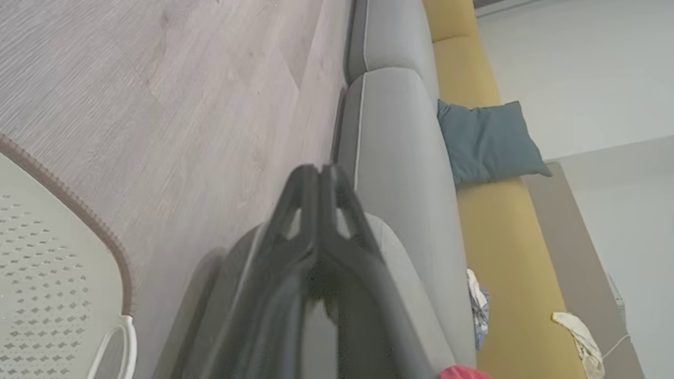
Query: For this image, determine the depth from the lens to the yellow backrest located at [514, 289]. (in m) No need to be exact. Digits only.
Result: 1.7
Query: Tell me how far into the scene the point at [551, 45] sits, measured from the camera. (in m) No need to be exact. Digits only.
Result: 3.0
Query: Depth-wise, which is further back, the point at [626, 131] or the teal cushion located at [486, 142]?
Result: point at [626, 131]
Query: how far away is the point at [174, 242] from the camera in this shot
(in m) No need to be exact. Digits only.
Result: 0.8
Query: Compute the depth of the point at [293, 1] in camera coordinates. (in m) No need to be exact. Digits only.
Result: 1.6
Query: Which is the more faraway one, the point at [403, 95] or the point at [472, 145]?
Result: point at [472, 145]
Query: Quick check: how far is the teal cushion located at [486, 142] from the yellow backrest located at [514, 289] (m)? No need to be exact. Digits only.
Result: 0.7
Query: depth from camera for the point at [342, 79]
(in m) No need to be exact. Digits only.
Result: 2.0
